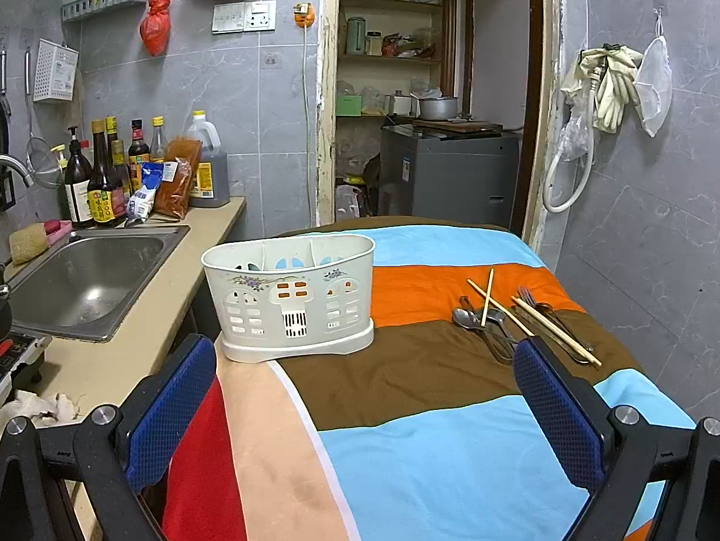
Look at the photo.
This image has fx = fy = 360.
Q1. Across the image, toward the white caddy at (292,299), which way does the sink at (84,278) need to go? Left or right?
A1. right

Q2. Does the white caddy at (292,299) measure over 43 centimetres across?
A2. nope

Q3. For the sink at (84,278) to reach the white caddy at (292,299), which depth direction relative to the camera is needed: farther or closer?
A3. closer

